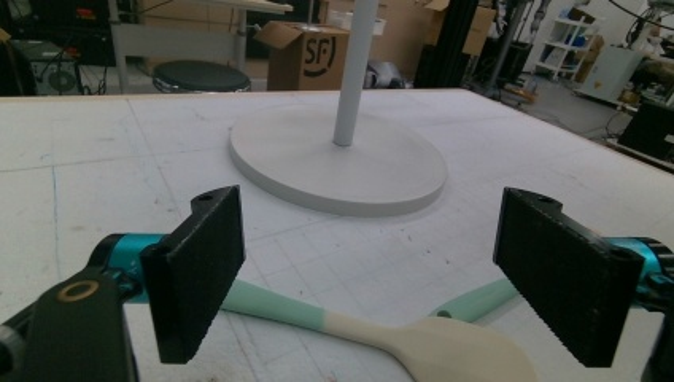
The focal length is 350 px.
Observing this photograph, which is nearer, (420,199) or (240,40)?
(420,199)

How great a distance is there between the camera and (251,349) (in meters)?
0.157

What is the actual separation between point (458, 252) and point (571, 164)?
296 millimetres

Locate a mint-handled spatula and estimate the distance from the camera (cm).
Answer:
(414, 338), 16.8 cm

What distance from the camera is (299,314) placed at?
170mm

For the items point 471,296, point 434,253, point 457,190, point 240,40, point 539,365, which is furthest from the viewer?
point 240,40

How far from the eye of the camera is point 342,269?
0.686 ft

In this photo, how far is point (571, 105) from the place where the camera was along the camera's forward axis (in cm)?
355.6

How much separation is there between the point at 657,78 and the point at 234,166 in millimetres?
4691

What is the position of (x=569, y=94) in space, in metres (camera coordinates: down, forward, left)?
(-1.117, 3.992, -2.710)

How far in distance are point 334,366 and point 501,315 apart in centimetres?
10.6

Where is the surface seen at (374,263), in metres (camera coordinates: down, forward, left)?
(0.046, 0.218, -0.023)

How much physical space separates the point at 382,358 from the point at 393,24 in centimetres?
309.2

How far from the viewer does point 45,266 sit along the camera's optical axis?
0.174m

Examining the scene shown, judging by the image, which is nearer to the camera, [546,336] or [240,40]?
[546,336]

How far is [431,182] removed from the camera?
0.300 m

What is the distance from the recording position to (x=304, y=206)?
25.6 cm

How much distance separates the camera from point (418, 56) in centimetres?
310.2
